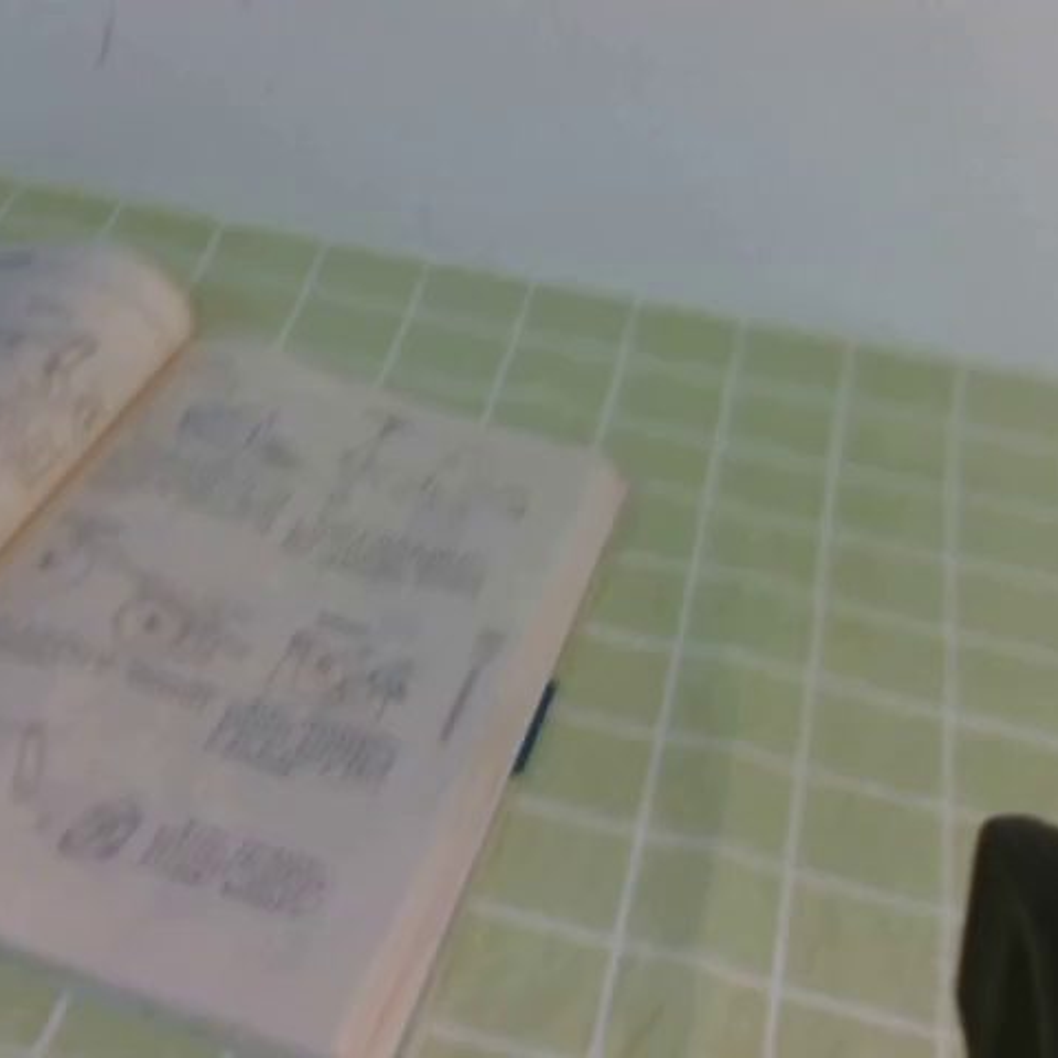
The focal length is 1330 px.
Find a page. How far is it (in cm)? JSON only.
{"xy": [168, 770], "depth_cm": 40.4}
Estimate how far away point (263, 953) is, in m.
0.367
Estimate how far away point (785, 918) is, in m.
0.407
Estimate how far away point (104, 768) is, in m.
0.402
